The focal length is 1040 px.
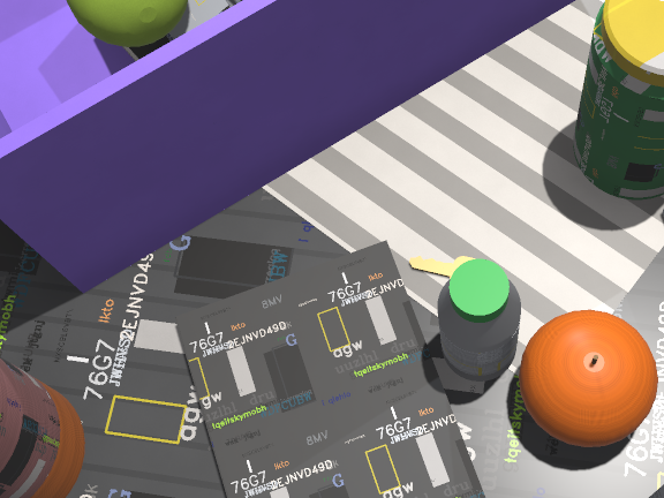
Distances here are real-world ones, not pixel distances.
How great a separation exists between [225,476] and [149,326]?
0.363ft

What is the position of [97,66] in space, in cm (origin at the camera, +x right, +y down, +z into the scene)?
(-16.0, -12.5, 72.3)

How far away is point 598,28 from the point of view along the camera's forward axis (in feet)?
1.753

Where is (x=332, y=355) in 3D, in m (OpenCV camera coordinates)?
(0.000, 0.063, 0.618)

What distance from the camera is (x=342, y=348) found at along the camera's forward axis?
619 mm

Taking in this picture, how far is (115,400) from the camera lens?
63.9 cm

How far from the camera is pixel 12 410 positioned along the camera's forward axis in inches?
21.04

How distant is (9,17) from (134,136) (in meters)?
0.250

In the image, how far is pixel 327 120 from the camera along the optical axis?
651 mm

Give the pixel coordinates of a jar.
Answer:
[656,75]

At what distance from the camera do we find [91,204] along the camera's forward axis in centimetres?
58.7

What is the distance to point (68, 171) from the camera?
550mm

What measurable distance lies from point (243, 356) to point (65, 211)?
0.441ft

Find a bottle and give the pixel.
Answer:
[478,321]

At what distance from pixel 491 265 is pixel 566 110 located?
0.189 m

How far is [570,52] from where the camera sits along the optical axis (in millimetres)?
683
